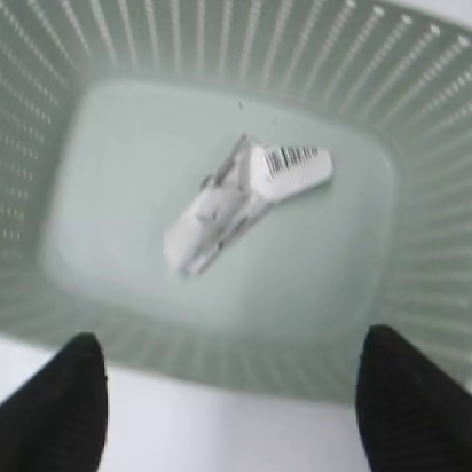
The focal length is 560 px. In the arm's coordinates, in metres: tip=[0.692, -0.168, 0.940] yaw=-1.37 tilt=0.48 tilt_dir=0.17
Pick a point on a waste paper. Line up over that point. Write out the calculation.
Waste paper: at (240, 199)
Spot straight below the gripper: (223, 320)
Gap right in the picture ≈ 0.008 m
Gap up in the picture ≈ 0.059 m
Picture right, in the arm's axes = (cos(yaw), sin(yaw)) = (cos(-1.37), sin(-1.37)) = (0.199, -0.980)
Picture up, in the arm's axes = (-sin(yaw), cos(yaw)) = (0.980, 0.199)
Move = gap right · picture right + gap up · picture up = 0.008 · (0.199, -0.980) + 0.059 · (0.980, 0.199) = (0.059, 0.004) m
Target = tip + move = (0.692, -0.168) + (0.059, 0.004) = (0.751, -0.164) m
Distance to move = √(0.059² + 0.004²) = 0.059 m
Lined up already (within 0.02 m)? 0.059 ≥ 0.02, so no
